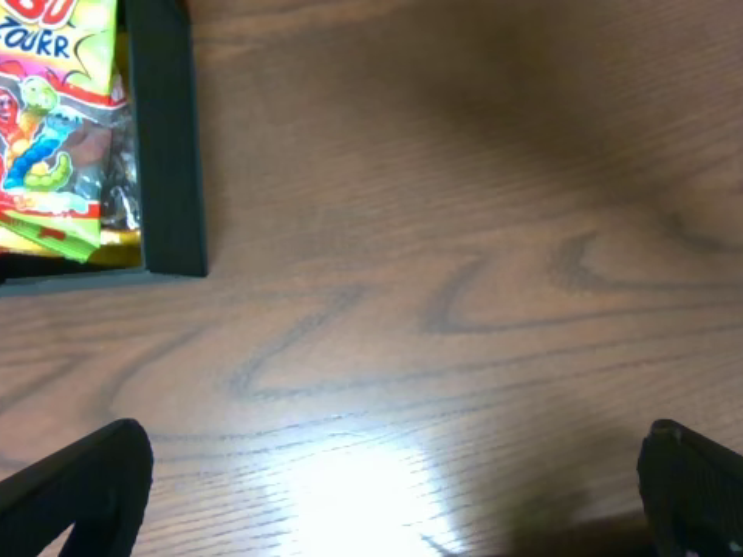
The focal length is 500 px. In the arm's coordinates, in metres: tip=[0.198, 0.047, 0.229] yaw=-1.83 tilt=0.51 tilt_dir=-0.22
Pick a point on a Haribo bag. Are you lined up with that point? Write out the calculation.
Haribo bag: at (28, 98)
Where the gripper would land: (403, 357)
Error right in the picture ≈ -0.195 m
Error up in the picture ≈ 0.140 m
Picture right, in the arm's axes = (cos(yaw), sin(yaw)) = (cos(-1.83), sin(-1.83)) = (-0.256, -0.967)
Picture up, in the arm's axes = (-sin(yaw), cos(yaw)) = (0.967, -0.256)
Move = error right × picture right + error up × picture up = -0.195 × (-0.256, -0.967) + 0.140 × (0.967, -0.256) = (0.185, 0.153) m
New position = tip + move = (0.198, 0.047) + (0.185, 0.153) = (0.383, 0.200) m
Length of the move = √(0.185² + 0.153²) = 0.240 m
Lined up (within 0.02 m)? 0.240 ≥ 0.02, so no
